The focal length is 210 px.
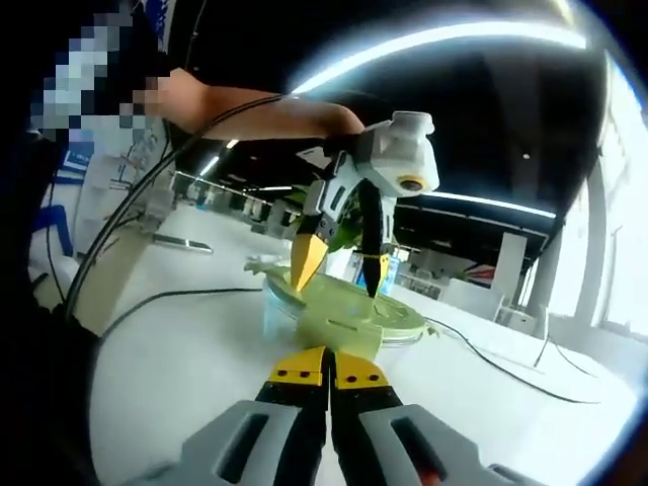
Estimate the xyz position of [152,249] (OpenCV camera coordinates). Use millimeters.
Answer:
(-361, 1, 311)

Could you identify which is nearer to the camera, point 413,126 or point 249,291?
point 413,126

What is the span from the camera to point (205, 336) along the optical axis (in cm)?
16.3

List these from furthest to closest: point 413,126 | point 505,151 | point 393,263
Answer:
point 505,151 → point 393,263 → point 413,126

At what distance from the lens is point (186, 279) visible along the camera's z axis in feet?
0.869

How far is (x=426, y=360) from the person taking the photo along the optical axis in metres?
0.263

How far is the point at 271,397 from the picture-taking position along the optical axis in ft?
0.202

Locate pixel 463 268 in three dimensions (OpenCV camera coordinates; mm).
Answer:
(3309, 509, 4801)

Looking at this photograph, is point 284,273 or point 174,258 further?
point 174,258

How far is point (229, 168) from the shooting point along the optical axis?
4.702 m

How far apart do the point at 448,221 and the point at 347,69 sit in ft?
14.409

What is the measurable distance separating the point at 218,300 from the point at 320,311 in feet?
0.631

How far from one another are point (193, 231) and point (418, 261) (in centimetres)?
574.5

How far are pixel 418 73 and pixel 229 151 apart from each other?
478.2 cm

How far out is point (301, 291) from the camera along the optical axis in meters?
0.167

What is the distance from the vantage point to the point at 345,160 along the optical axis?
18.4 centimetres

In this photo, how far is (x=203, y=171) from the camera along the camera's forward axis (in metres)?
4.396

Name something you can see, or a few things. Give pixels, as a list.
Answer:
- black cable (152, 173)
